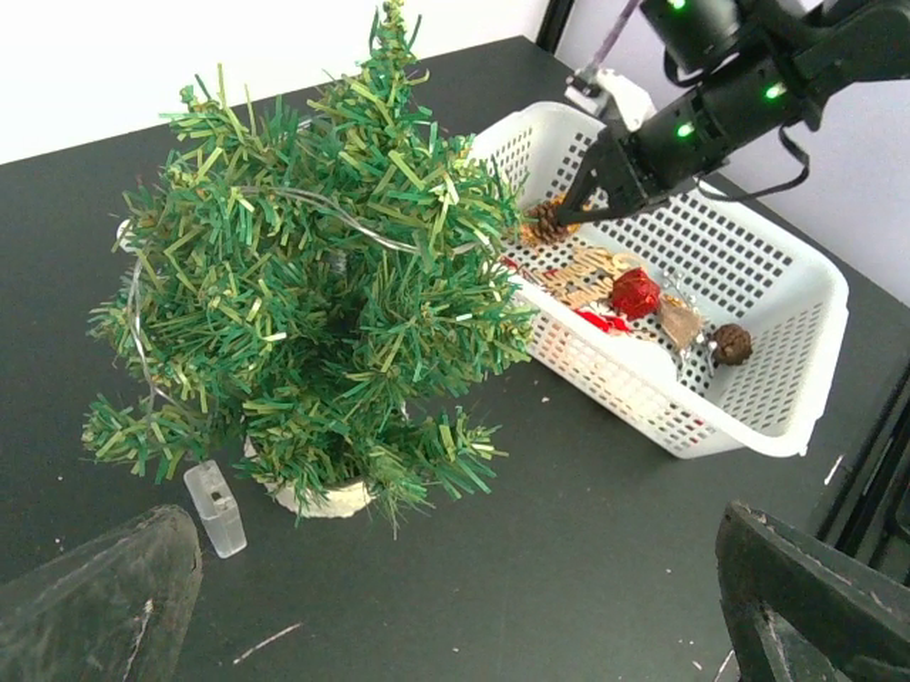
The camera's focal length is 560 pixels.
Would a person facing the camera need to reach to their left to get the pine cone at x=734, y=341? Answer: Yes
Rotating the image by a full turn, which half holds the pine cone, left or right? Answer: Right
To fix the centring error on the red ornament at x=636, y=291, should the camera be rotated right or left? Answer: Right
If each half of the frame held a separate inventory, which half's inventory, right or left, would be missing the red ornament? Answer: Left
